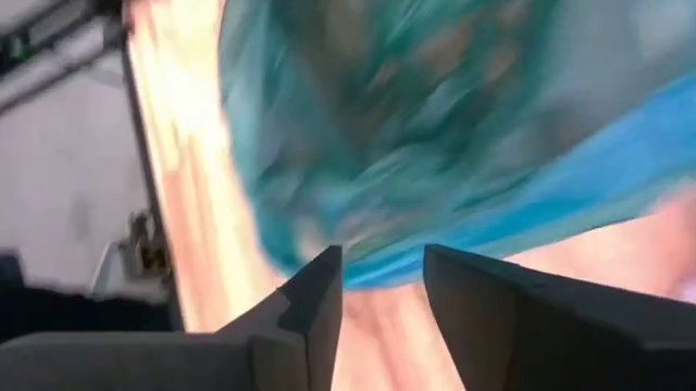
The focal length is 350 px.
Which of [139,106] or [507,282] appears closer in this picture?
[507,282]

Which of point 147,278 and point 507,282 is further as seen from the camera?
point 147,278

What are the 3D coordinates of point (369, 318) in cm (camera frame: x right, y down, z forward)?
(2.2, 13.4, 38.5)

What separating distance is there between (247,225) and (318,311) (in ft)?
1.293

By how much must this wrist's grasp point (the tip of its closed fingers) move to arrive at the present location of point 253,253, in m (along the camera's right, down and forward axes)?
(-0.129, 0.052, 0.327)

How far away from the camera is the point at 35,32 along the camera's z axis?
59.3 centimetres

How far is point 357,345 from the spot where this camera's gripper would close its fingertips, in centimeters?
31.1

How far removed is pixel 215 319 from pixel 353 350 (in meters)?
0.180

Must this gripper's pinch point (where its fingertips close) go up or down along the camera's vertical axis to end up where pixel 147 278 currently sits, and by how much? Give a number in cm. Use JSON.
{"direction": "down", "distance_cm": 8.3}

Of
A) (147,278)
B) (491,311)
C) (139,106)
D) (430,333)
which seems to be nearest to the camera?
(491,311)

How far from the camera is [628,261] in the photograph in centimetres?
32.4

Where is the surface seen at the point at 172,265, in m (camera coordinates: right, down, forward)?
(-0.236, 0.092, 0.465)

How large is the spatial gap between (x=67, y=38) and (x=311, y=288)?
0.751 meters

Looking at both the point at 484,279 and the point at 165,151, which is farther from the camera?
the point at 165,151

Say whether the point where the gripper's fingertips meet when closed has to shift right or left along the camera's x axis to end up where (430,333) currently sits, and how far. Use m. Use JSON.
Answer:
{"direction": "right", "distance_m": 0.074}

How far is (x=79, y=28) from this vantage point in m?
0.581

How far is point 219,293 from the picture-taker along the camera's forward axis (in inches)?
17.37

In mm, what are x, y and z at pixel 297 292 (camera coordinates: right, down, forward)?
(-11, 20, 74)

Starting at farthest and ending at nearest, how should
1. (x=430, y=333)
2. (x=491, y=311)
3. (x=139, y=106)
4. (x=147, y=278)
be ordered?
(x=139, y=106) → (x=147, y=278) → (x=430, y=333) → (x=491, y=311)

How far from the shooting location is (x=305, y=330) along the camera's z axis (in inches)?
2.48

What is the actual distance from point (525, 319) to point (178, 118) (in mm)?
534

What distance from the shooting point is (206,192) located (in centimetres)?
46.9

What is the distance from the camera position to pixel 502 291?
6.8cm

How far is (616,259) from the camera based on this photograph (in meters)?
0.327

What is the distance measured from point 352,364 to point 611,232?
0.292 m

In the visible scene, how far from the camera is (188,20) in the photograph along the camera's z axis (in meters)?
0.520

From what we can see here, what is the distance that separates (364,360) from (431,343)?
7.4 centimetres
